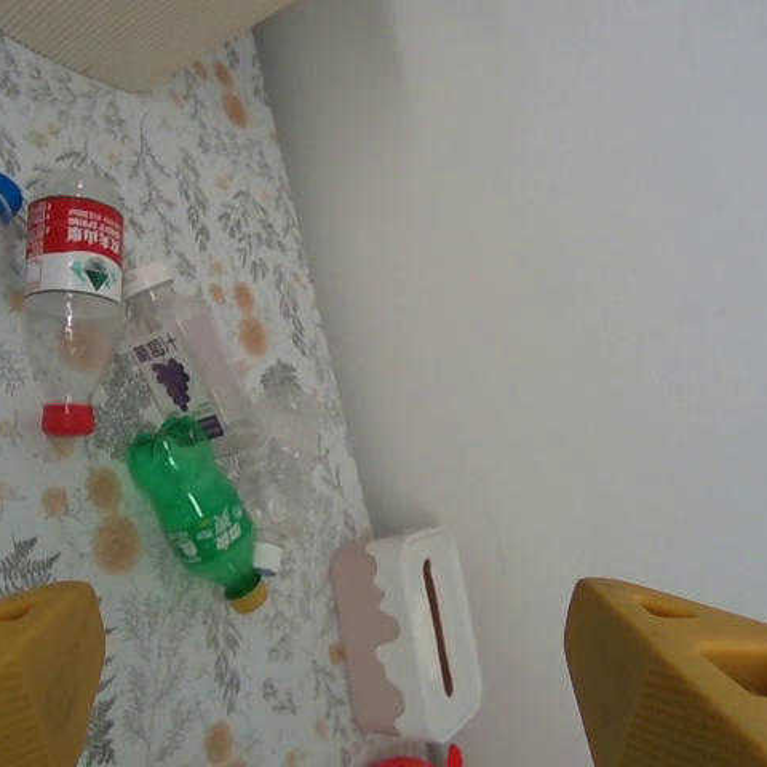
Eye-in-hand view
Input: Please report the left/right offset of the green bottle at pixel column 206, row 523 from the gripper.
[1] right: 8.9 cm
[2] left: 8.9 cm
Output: 2
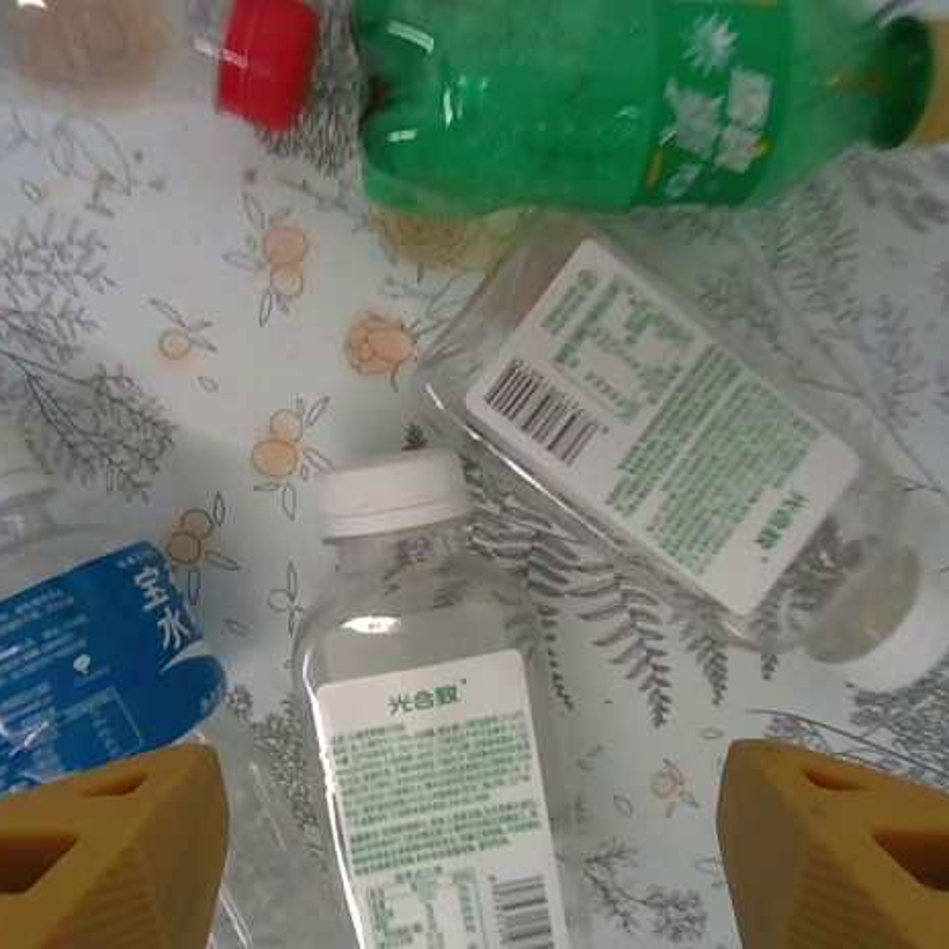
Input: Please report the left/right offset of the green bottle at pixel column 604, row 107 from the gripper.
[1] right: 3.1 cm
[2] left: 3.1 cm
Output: 1
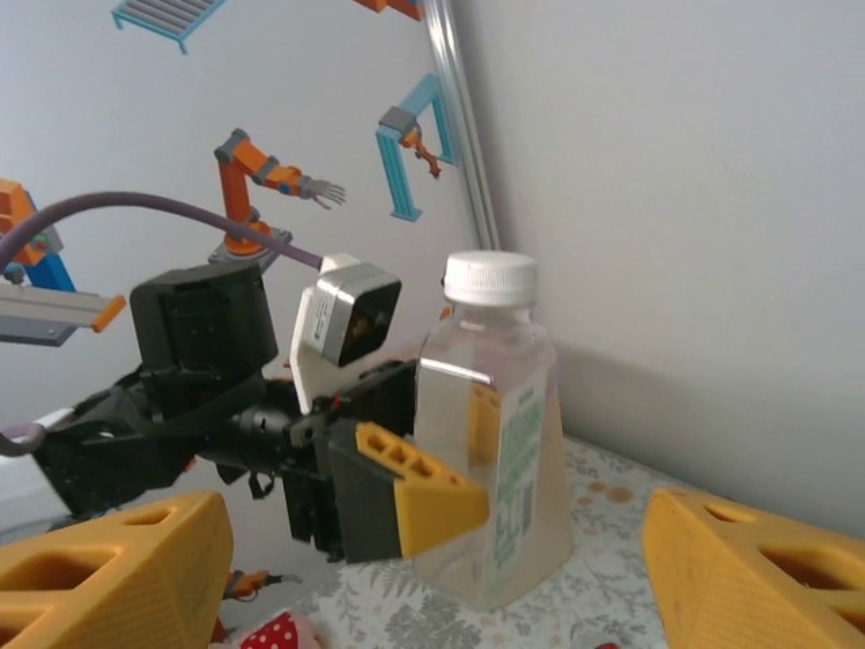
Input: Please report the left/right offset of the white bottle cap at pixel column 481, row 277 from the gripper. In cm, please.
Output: Right: 1.9 cm
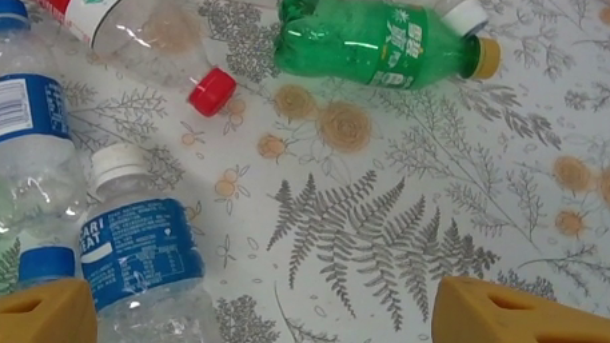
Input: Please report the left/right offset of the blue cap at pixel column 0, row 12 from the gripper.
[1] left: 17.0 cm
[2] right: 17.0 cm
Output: 1
